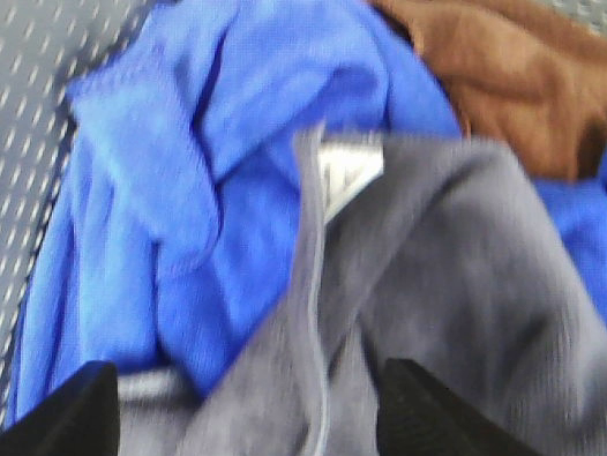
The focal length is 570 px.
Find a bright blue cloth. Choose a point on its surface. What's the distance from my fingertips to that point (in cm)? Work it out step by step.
Where the fingertips would meet: pixel (246, 401), depth ~ 12.1 cm
Bright blue cloth: pixel (193, 174), depth ~ 19.6 cm
Ahead = object depth - fingertip depth = 19.6 - 12.1 = 7.5 cm
Right of the fingertips ~ -1.8 cm
Down from the fingertips ~ -5.8 cm
Straight-line distance = sqrt(ahead**2 + right**2 + down**2) = sqrt(7.5**2 + (-1.8)**2 + (-5.8)**2) = 9.7 cm
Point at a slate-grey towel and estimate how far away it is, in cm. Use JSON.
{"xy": [421, 335], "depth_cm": 19.8}
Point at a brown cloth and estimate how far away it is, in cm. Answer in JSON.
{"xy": [515, 69], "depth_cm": 23.8}
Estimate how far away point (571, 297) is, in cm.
16.3
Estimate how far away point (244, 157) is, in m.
0.211
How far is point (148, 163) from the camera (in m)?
0.190
